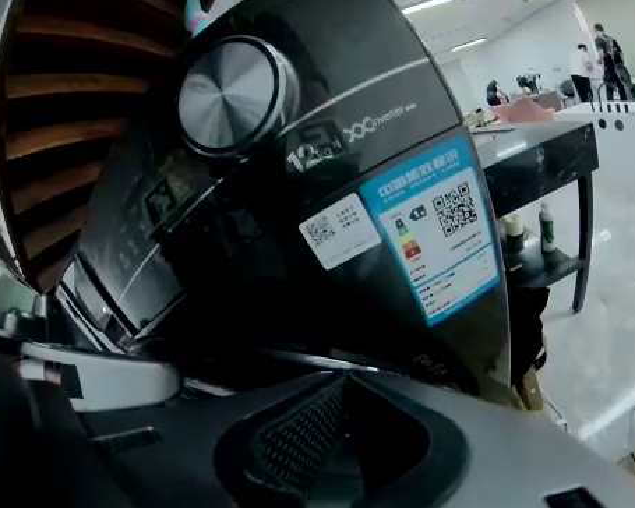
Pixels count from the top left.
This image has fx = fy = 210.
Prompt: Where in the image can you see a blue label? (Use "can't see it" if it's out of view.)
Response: [434, 228]

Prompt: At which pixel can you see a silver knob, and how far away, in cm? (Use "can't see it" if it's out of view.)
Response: [233, 94], 8.7 centimetres

